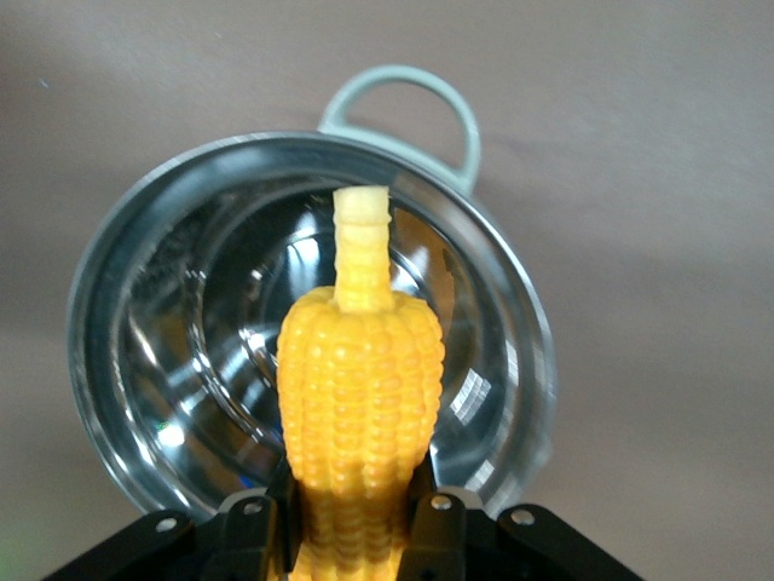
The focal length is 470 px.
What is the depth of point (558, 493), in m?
0.38
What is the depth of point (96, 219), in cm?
35.8
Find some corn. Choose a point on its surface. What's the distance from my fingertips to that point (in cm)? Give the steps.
Where the fingertips would meet: at (359, 463), depth ~ 16.4 cm
Corn: at (360, 347), depth ~ 12.4 cm
Forward = object depth - fingertip depth = 12.4 - 16.4 = -4.0 cm
Right of the fingertips ~ 0.3 cm
Down from the fingertips ~ -4.5 cm
Distance = sqrt(forward**2 + right**2 + down**2) = sqrt((-4.0)**2 + 0.3**2 + (-4.5)**2) = 6.0 cm
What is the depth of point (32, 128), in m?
0.35
